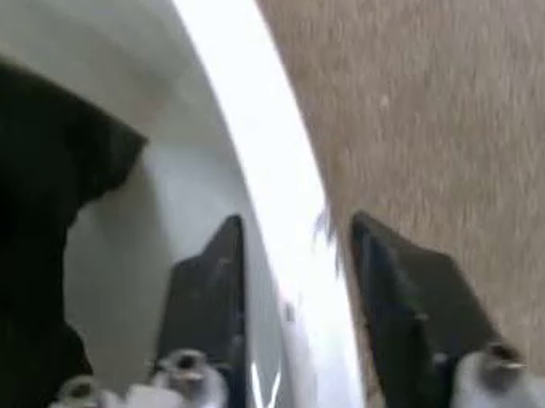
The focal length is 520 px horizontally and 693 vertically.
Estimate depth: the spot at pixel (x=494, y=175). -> Its depth is about 0.333 metres.
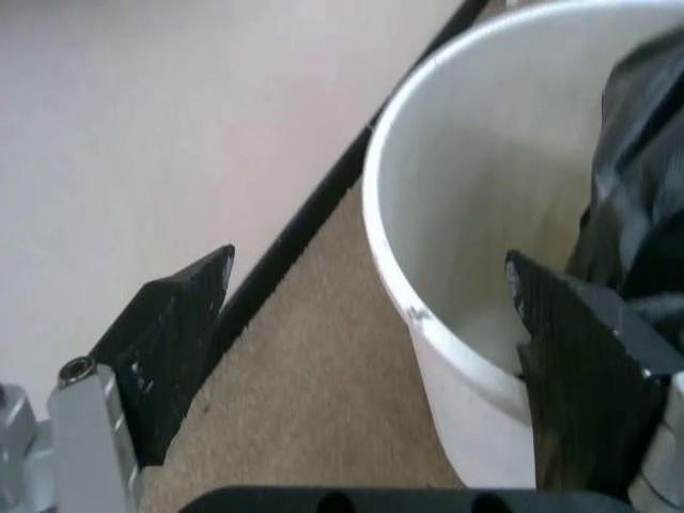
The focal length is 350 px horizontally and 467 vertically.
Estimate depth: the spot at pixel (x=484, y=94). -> Its depth is about 0.300 metres.
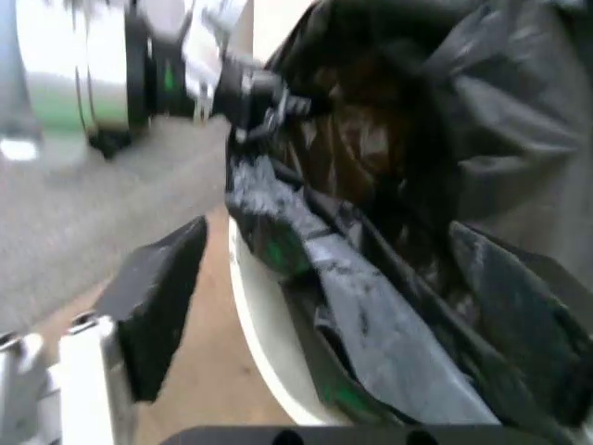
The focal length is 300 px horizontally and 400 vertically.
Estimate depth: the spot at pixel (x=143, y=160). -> Its depth is about 1.028 metres.
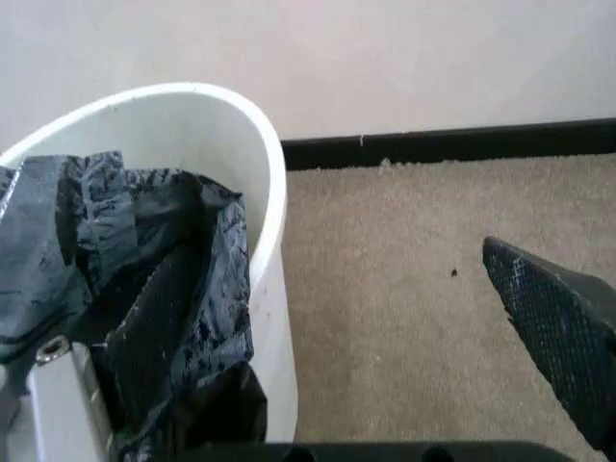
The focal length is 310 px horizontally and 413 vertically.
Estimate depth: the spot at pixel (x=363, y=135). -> Its depth is about 0.597 metres.
